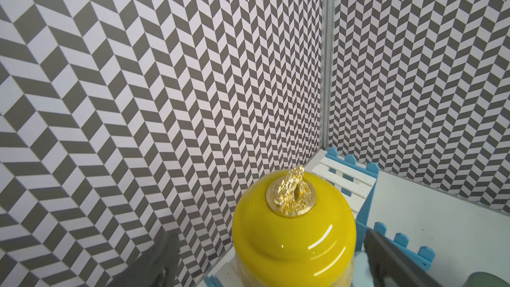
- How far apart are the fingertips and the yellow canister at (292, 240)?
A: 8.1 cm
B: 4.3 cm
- A
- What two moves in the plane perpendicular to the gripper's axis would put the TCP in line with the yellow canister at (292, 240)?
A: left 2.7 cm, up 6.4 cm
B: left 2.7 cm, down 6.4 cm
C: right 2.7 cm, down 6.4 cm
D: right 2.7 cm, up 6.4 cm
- C
